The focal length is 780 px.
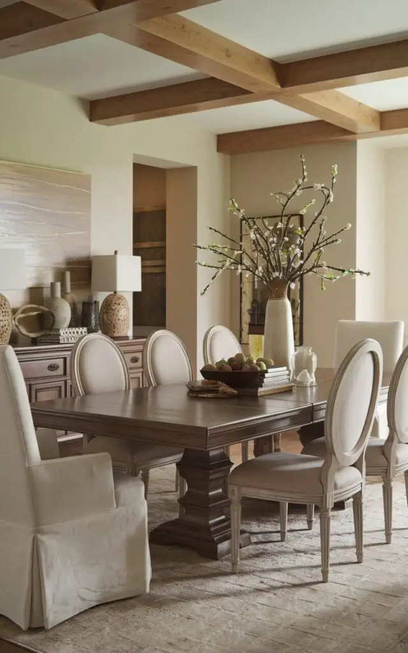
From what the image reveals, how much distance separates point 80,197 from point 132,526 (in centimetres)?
383

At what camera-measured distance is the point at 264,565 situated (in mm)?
3391

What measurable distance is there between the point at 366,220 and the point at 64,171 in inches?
118

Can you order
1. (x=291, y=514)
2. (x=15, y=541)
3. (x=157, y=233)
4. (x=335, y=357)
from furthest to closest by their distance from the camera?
(x=157, y=233) > (x=335, y=357) > (x=291, y=514) > (x=15, y=541)

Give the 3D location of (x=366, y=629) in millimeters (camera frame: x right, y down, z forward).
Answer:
(570, 1061, 2721)

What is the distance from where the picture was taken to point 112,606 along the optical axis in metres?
2.91

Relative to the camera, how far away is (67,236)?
6188 millimetres

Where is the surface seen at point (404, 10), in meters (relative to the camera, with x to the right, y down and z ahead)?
(1.15, -1.81, 4.46)

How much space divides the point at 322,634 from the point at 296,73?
12.8ft

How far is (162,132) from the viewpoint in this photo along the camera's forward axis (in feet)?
23.5

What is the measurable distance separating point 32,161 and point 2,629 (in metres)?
3.99

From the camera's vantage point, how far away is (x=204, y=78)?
5.91 meters

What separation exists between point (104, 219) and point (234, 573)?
157 inches

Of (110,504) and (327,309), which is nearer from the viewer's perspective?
(110,504)

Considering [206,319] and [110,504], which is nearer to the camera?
[110,504]

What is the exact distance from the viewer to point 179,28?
178 inches

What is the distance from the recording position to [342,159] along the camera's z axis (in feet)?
24.2

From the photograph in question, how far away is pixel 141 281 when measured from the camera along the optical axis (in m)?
8.18

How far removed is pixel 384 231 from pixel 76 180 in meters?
3.28

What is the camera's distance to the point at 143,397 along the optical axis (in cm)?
378

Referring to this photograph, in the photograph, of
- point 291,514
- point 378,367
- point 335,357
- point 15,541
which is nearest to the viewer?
point 15,541

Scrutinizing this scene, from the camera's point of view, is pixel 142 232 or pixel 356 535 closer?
pixel 356 535

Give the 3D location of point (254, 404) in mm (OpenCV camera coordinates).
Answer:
(228, 352, 3502)
